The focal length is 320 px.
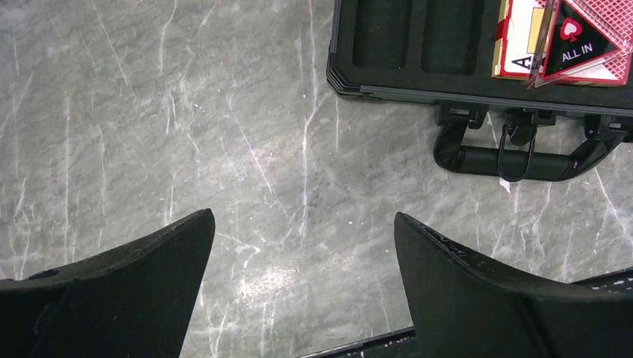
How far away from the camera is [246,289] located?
319 millimetres

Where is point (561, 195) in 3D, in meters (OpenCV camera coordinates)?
(0.230, 0.014, 0.297)

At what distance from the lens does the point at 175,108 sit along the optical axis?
303 millimetres

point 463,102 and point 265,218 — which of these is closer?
point 463,102

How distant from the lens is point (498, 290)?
6.5 cm

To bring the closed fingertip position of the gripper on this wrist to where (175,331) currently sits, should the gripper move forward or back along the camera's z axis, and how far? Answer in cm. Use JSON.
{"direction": "back", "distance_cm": 3.9}

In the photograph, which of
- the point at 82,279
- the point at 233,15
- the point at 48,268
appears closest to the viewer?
the point at 82,279

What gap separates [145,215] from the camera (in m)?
0.32

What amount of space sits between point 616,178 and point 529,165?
0.10 metres

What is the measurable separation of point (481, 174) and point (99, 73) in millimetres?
366

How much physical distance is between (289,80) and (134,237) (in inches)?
8.52

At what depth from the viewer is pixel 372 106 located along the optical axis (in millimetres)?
296

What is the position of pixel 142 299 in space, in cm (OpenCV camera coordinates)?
(-4.8, 3.3, 8.9)

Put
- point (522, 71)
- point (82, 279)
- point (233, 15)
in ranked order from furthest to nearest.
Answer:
point (233, 15)
point (522, 71)
point (82, 279)

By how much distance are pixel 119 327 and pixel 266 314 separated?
261 mm

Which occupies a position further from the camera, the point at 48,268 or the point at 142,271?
the point at 48,268

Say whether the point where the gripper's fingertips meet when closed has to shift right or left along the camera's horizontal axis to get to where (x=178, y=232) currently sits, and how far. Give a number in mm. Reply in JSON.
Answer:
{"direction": "left", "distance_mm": 41}

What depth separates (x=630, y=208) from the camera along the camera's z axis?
296 mm

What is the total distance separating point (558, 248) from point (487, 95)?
0.18 metres

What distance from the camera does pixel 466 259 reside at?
90 millimetres

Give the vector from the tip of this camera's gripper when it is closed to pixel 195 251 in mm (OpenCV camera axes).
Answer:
(-42, 11, -21)

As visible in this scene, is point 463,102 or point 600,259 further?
point 600,259

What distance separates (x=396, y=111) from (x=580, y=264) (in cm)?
22.8

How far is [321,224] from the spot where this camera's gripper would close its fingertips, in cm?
16.2

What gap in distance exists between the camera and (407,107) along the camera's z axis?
0.967 ft

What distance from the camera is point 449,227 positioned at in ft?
1.00

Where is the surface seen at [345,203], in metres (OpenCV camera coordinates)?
(0.028, 0.021, 0.306)
